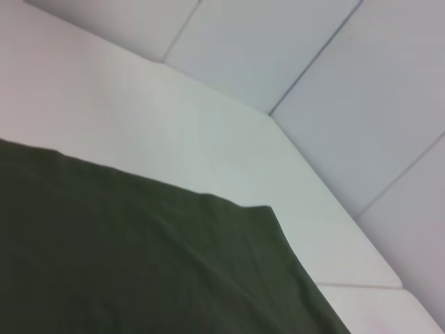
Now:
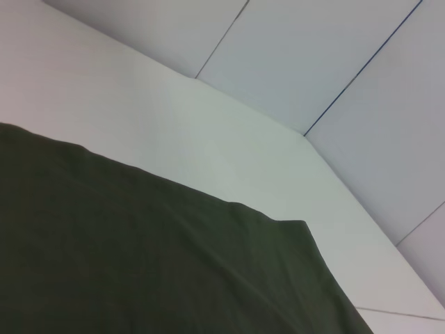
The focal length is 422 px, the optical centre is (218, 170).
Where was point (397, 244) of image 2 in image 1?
[356, 217]
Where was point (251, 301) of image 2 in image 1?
[223, 289]
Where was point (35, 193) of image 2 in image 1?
[16, 204]
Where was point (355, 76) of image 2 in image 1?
[317, 57]
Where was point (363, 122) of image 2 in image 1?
[325, 102]
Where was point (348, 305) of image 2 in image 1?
[310, 284]
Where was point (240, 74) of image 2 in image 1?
[205, 58]
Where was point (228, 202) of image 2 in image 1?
[200, 193]
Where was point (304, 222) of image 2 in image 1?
[269, 207]
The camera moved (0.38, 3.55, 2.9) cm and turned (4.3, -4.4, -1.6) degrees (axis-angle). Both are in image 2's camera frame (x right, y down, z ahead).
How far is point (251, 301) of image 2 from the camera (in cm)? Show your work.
Match in image 1: (223, 289)
Lens distortion: small
With the camera's turn undone = (223, 289) rotated by (-4.3, 4.4, 1.6) degrees = (252, 325)
Parallax in y = 325 − 301 = 24 px
Pixels from centre = 325 − 170 = 155 px
Depth = (focal length × move down − pixels from centre × move ahead) / parallax = (422 × 3.55 − 155 × 2.9) / 24 = (1498.1 − 449.5) / 24 = 1048.6 / 24 = 43.7 cm
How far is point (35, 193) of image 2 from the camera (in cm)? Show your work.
Match in image 1: (16, 204)
Lens distortion: small
With the camera's turn undone = (16, 204) rotated by (-4.3, 4.4, 1.6) degrees = (52, 229)
Parallax in y = 229 − 193 = 36 px
Pixels from centre = 229 − 170 = 59 px
Depth = (focal length × move down − pixels from centre × move ahead) / parallax = (422 × 3.55 − 59 × 2.9) / 36 = (1498.1 − 171.1) / 36 = 1327 / 36 = 36.9 cm
